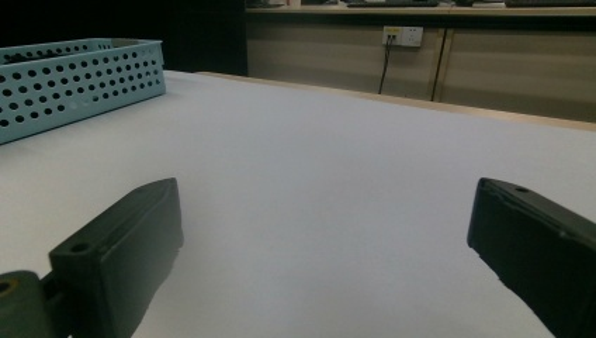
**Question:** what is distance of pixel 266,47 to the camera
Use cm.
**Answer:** 172.1 cm.

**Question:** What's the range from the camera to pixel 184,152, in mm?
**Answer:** Approximately 328 mm.

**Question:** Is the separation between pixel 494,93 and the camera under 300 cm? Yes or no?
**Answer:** yes

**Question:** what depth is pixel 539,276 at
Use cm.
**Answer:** About 7.1 cm.

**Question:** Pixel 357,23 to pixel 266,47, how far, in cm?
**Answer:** Approximately 54.0 cm.

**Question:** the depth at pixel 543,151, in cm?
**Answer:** Pixel 543,151 sits about 31.3 cm away.

